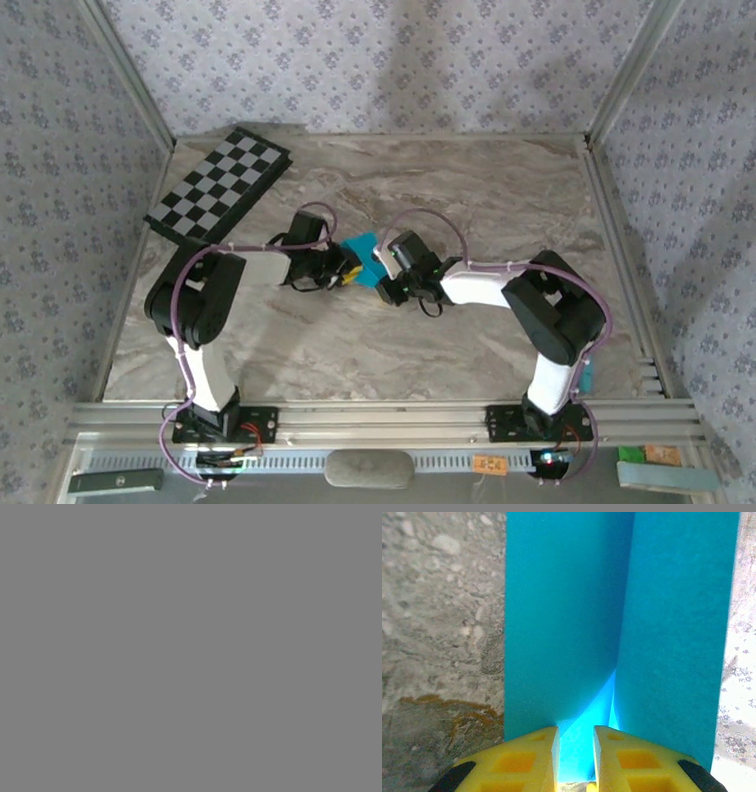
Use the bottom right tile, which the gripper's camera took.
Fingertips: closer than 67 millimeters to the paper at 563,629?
Yes.
